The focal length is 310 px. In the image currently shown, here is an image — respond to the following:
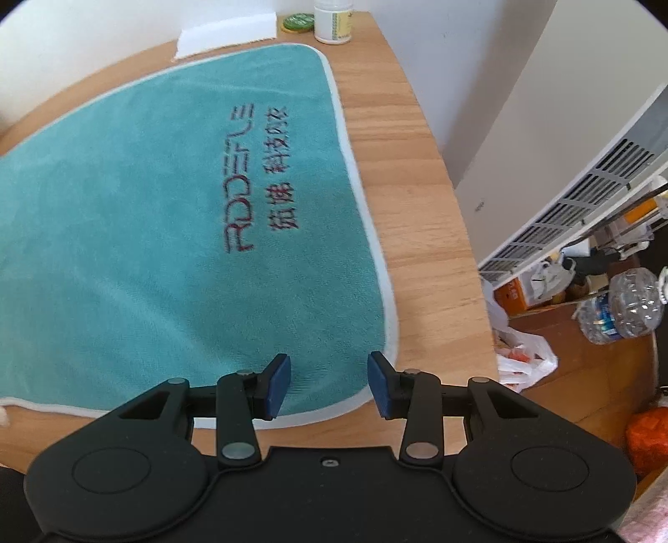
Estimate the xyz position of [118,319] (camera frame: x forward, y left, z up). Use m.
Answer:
(0.175, 0.142, -0.022)

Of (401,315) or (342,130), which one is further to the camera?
(342,130)

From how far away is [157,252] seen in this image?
0.19 m

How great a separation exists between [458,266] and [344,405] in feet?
0.37

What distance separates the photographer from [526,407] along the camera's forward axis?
68 mm

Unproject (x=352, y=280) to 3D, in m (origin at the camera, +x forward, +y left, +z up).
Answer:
(0.185, -0.013, 0.004)

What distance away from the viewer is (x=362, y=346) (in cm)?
17.5

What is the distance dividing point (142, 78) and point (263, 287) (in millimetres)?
293

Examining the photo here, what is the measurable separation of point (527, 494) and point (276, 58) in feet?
1.12

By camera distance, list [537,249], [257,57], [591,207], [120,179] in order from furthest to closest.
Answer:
[537,249]
[591,207]
[257,57]
[120,179]

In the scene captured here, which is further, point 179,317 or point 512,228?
point 512,228

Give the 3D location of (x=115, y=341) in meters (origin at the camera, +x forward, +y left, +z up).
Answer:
(0.171, 0.143, -0.036)

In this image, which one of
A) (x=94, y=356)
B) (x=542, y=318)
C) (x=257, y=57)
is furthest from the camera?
(x=542, y=318)

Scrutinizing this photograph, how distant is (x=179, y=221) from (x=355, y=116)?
6.08 inches

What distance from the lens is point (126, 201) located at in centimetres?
19.8

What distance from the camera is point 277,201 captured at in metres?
0.20

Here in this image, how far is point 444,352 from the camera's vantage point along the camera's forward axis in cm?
17.6

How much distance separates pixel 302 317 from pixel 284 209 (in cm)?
7.1

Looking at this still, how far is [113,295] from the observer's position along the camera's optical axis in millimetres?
179

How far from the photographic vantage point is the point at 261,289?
0.18 m

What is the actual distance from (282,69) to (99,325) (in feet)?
0.86

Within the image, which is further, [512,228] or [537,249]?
[537,249]

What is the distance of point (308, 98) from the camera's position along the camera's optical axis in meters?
0.23
